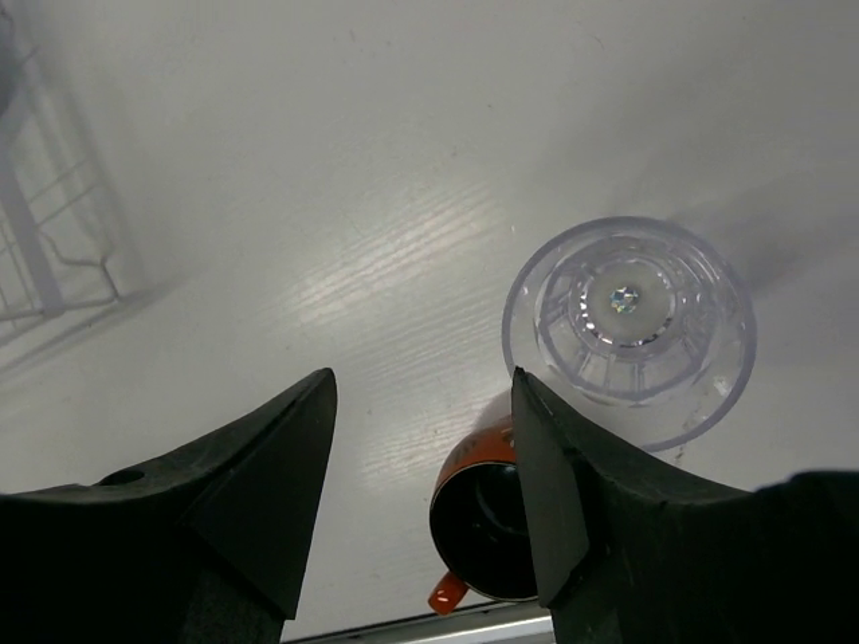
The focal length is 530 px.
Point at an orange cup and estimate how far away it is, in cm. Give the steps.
Position in the image: (483, 530)
Edge pixels: (459, 442), (482, 595)
Apparent size = √((482 - 459)² + (595 - 442)²) = 155 px
Physical size ≈ 7.3 cm
Depth = focal length × physical size / apparent size = 530 × 7.3 / 155 = 25.0 cm
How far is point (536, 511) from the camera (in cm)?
11.0
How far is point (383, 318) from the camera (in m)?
0.313
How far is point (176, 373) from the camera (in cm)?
38.2
